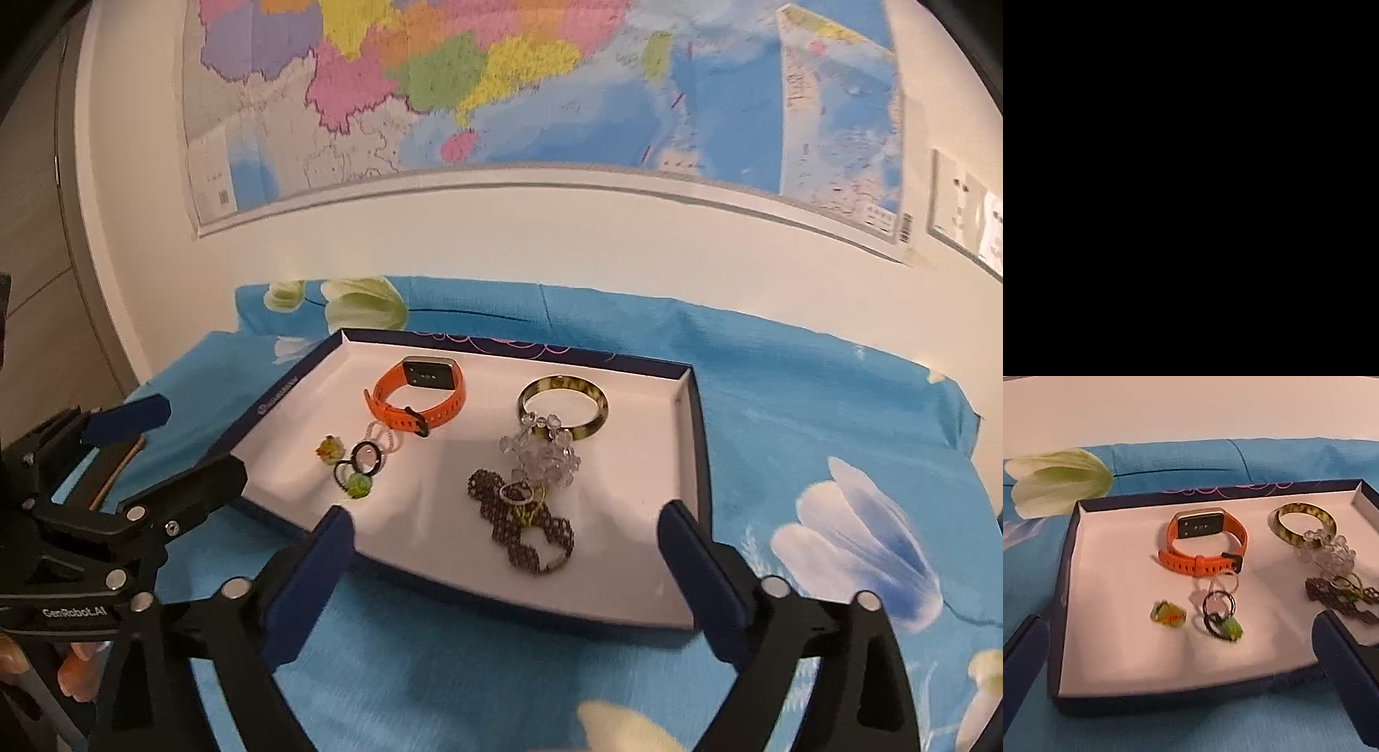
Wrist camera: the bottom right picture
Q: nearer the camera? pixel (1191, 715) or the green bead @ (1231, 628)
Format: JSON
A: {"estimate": "pixel (1191, 715)"}
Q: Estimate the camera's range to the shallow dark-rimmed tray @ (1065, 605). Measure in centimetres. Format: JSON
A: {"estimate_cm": 20.1}
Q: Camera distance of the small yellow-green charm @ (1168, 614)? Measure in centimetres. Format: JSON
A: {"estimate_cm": 21.5}
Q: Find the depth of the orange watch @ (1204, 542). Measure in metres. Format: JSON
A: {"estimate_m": 0.280}
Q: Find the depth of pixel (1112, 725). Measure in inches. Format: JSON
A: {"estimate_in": 6.5}
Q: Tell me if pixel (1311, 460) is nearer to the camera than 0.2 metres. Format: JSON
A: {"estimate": false}
